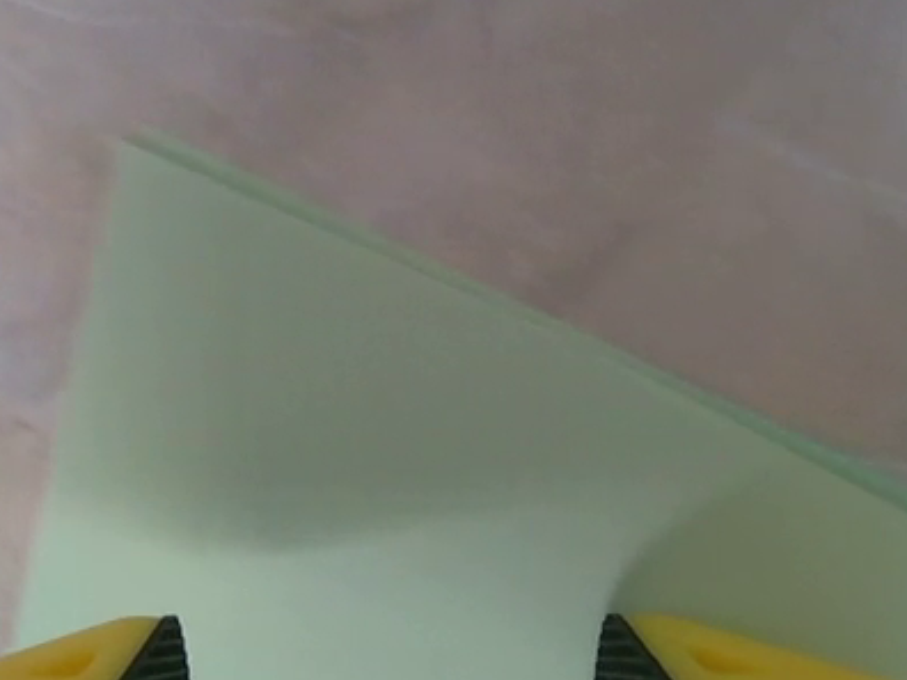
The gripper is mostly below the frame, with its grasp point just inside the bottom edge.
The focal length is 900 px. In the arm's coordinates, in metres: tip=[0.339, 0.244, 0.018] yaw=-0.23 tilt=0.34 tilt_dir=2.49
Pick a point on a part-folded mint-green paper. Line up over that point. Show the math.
Part-folded mint-green paper: pixel (390, 488)
Going straight down, the gripper lands at: (412, 613)
Error right in the picture ~ -0.001 m
Error up in the picture ~ 0.015 m
Picture right, in the arm's axes = (cos(yaw), sin(yaw)) = (cos(-0.23), sin(-0.23)) = (0.974, -0.228)
Picture up, in the arm's axes = (-sin(yaw), cos(yaw)) = (0.228, 0.974)
Move = error right * picture right + error up * picture up = -0.001 * (0.974, -0.228) + 0.015 * (0.228, 0.974) = (0.002, 0.015) m
Target = tip + move = (0.339, 0.244) + (0.002, 0.015) = (0.341, 0.259) m
Distance to move = sqrt(0.002**2 + 0.015**2) = 0.015 m
Lined up before the move (within 0.02 m)? 0.015 < 0.02, so yes
